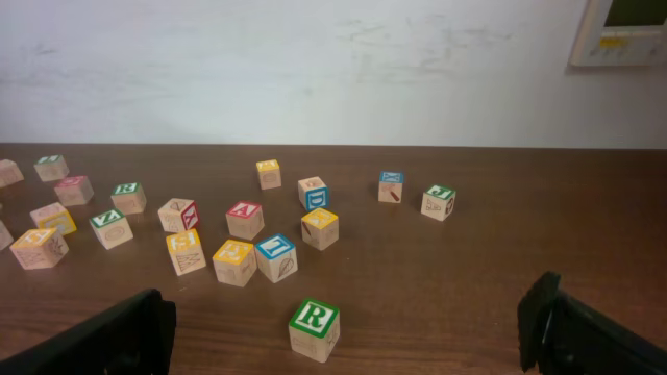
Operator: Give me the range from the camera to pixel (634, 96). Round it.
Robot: 0.54 meters.
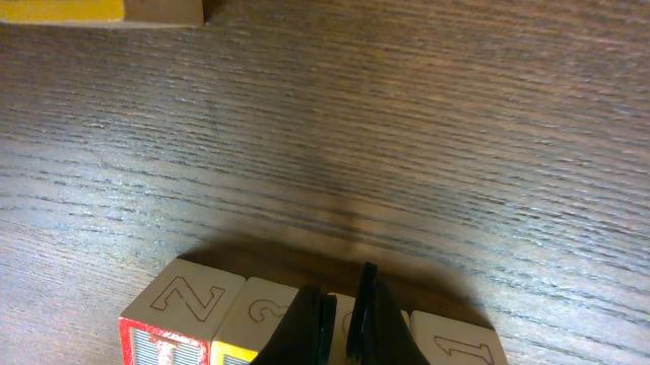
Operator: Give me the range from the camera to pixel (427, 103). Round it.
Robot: 0.09 meters.
